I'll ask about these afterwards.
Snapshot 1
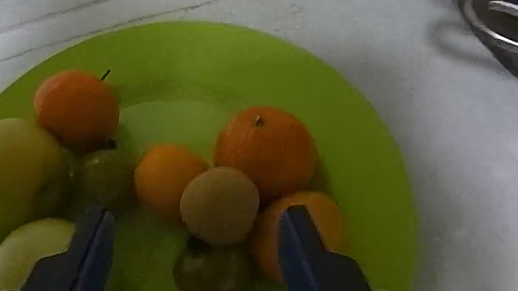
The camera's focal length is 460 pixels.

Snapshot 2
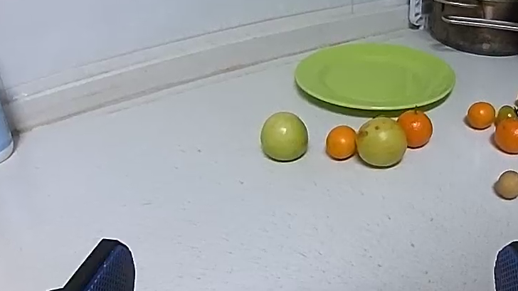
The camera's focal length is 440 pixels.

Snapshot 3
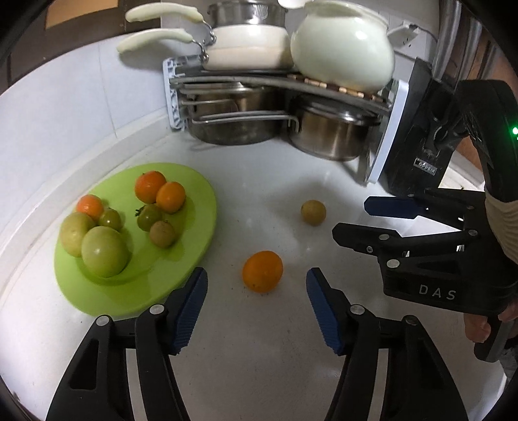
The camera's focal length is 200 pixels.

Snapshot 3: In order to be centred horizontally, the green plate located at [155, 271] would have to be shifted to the right.
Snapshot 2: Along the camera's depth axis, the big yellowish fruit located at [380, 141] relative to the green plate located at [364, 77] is closer.
